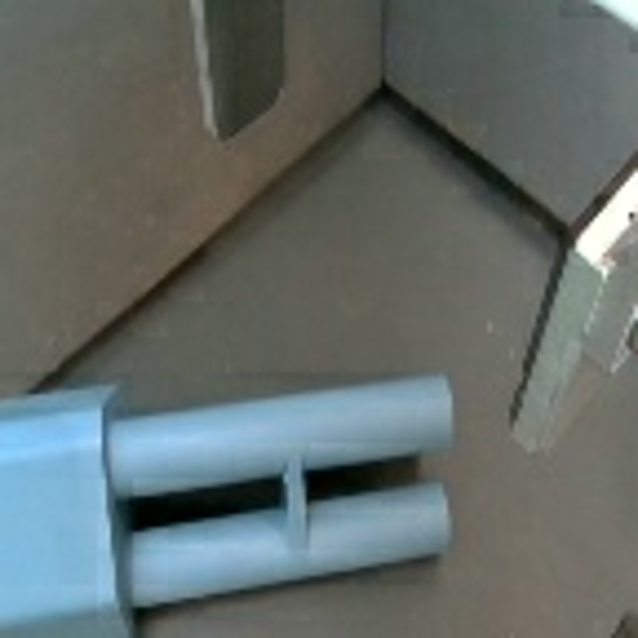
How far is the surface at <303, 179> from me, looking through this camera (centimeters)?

34.4

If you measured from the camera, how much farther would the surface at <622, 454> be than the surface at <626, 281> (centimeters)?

15.5

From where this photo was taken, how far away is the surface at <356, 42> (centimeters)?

35.7

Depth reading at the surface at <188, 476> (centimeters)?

21.5

